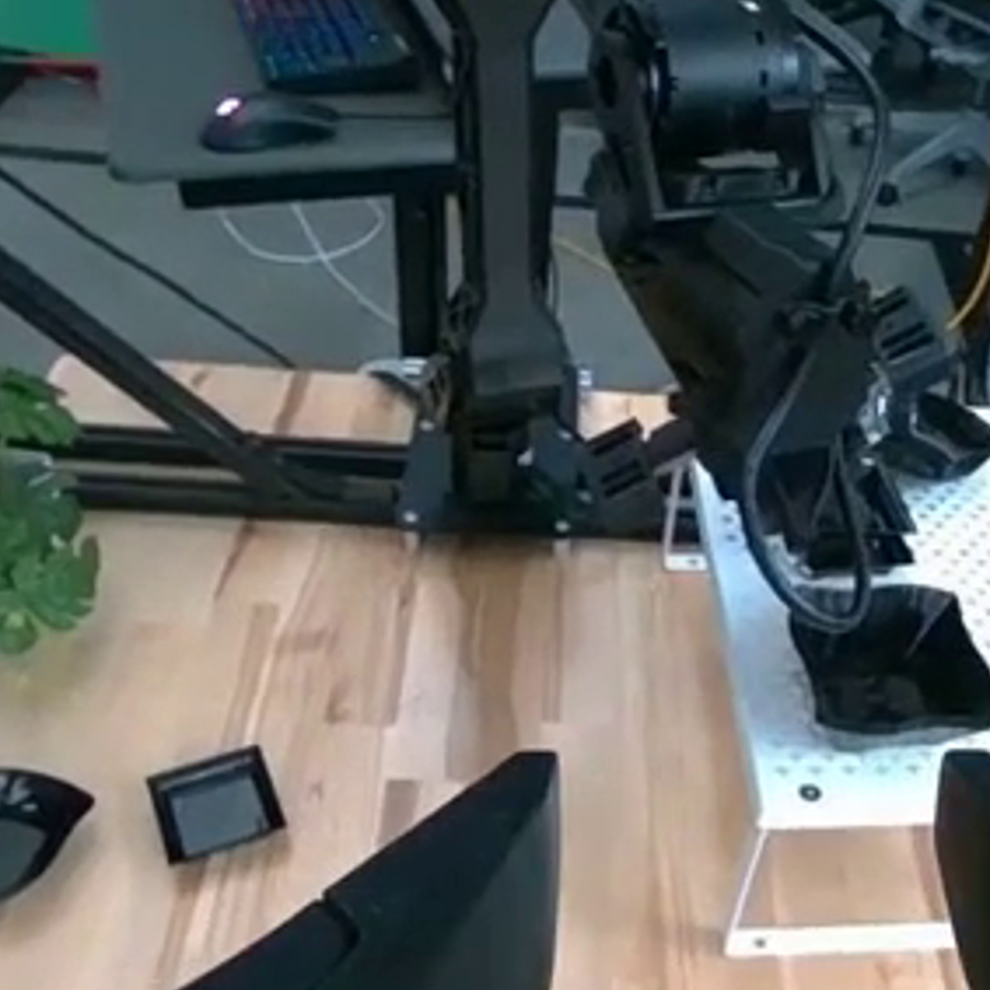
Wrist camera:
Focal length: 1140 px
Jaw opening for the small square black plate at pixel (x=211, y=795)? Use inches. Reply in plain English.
Best guess: 2.4 inches.
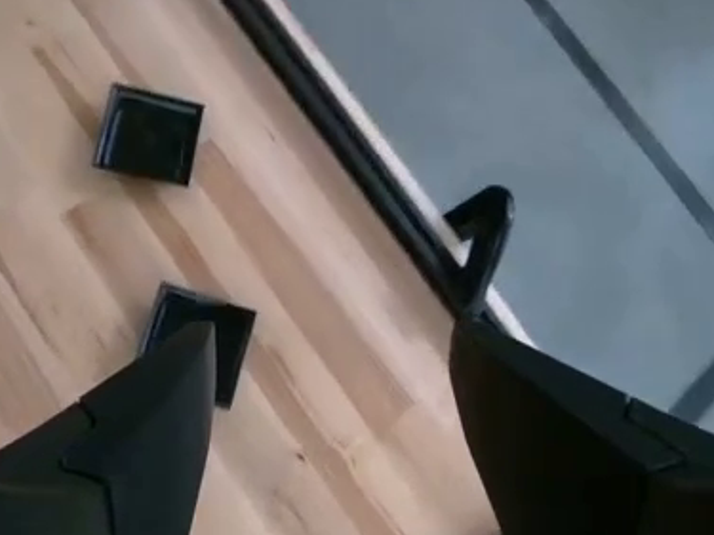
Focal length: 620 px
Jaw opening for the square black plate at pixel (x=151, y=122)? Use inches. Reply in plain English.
Best guess: 2.4 inches.
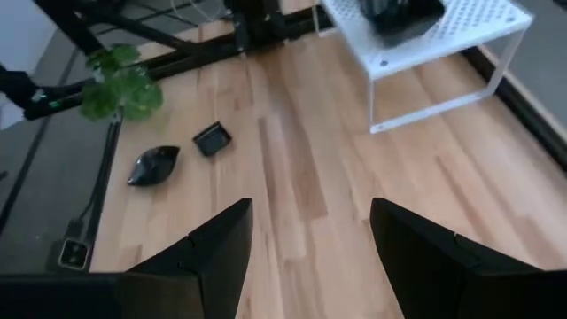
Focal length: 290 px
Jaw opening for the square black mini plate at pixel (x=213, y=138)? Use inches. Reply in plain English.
Best guess: 2.4 inches.
